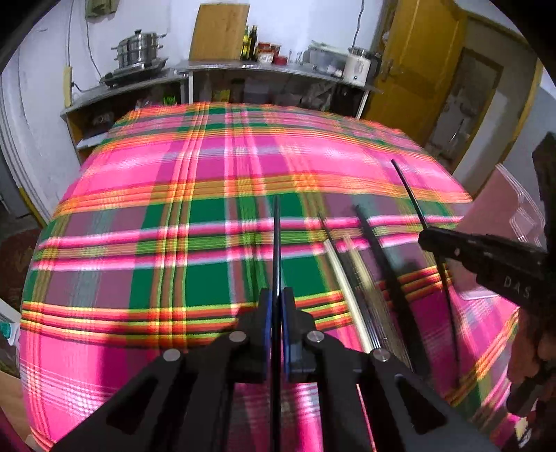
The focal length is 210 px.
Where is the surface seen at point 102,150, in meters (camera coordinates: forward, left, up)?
(0.249, 0.289, 0.149)

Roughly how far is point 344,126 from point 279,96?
107.0cm

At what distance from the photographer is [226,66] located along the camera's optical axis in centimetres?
74.8

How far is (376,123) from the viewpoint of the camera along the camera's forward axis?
48.8 centimetres

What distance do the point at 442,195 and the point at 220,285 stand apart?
0.40 m

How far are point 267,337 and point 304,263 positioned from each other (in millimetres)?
104

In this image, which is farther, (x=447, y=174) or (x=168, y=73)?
(x=168, y=73)

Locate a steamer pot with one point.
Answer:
(139, 49)

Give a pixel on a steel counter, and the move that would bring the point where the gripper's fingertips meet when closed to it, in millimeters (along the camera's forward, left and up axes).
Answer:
[243, 68], offset (643, 147, 847)

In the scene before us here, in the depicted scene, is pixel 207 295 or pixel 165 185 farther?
pixel 165 185

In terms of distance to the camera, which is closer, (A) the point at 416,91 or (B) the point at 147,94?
(B) the point at 147,94

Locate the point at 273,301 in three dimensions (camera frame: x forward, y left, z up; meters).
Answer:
(0.117, 0.001, -0.035)

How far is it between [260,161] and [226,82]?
3.955ft

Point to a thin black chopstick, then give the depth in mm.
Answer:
[277,236], 155 mm

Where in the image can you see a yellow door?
(417, 70)

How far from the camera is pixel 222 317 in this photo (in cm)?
14.2

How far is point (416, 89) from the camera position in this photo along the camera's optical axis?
1.04m

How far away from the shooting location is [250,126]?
325mm

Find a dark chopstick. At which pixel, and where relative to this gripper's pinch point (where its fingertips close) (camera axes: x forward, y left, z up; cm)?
(382, 257), offset (6.4, -10.8, 1.6)

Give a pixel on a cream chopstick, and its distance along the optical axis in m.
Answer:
(342, 278), 0.174 m

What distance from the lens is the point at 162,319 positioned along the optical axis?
0.431 feet

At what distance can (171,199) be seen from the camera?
0.20 meters

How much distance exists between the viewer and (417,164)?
364 millimetres
